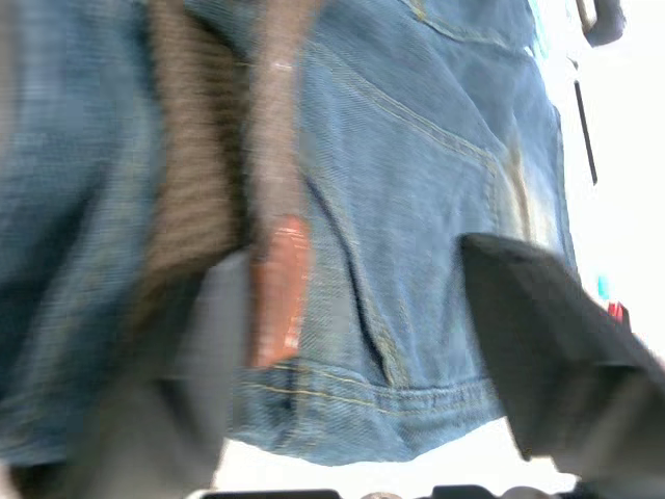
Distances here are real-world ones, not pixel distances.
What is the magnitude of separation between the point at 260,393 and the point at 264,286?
0.034 metres

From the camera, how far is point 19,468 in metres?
0.083

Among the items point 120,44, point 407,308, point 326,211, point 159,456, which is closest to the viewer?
point 159,456

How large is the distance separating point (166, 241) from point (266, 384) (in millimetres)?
49

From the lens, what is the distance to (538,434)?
0.223 feet

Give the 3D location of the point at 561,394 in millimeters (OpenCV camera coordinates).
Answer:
(35, 22, 62)

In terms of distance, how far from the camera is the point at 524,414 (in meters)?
0.070

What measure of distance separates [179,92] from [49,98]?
1.13 inches

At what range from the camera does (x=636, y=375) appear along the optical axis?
5.5 cm

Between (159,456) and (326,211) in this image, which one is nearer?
(159,456)

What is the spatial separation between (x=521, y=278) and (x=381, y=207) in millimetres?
117

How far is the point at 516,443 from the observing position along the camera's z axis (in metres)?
0.073

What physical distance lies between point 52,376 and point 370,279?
0.360 feet

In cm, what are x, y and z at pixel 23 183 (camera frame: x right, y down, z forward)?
(-6.8, -1.4, 8.9)

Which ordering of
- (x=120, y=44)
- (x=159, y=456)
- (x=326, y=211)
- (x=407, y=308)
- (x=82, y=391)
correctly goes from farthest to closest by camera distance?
1. (x=407, y=308)
2. (x=326, y=211)
3. (x=120, y=44)
4. (x=82, y=391)
5. (x=159, y=456)

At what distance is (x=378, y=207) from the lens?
18.2 cm

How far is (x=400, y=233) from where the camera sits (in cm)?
19.2

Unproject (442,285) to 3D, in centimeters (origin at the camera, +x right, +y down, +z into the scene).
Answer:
(5.6, 2.0, 21.0)

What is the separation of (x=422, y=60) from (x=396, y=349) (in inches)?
5.93

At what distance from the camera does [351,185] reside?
0.169 metres

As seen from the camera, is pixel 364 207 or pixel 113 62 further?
pixel 364 207

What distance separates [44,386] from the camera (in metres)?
0.083

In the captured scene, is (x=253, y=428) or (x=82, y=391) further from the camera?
(x=253, y=428)
